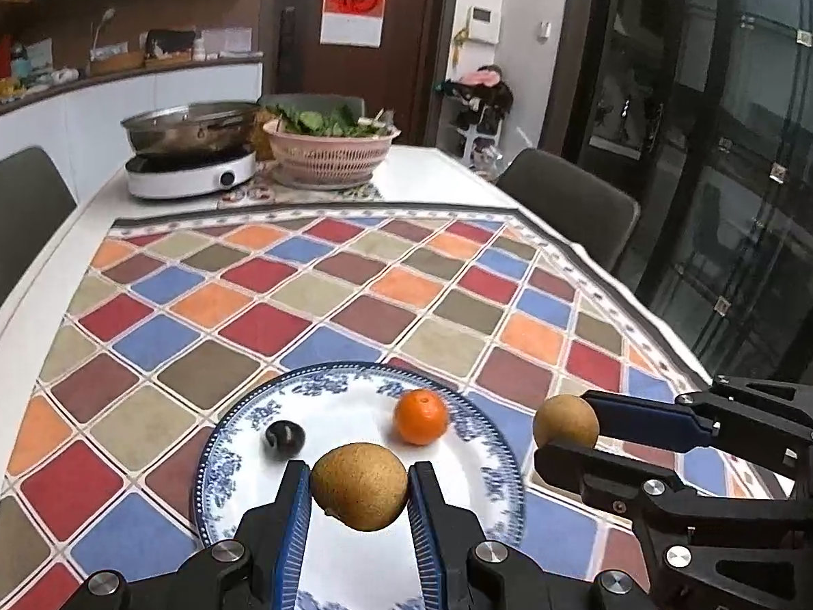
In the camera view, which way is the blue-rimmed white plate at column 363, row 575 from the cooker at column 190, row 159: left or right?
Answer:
Right
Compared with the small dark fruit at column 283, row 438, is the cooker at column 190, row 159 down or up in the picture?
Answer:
Up
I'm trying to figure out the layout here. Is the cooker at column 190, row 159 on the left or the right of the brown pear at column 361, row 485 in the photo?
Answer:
Left
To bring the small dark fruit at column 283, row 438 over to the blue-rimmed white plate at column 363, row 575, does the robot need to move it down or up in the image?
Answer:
Down
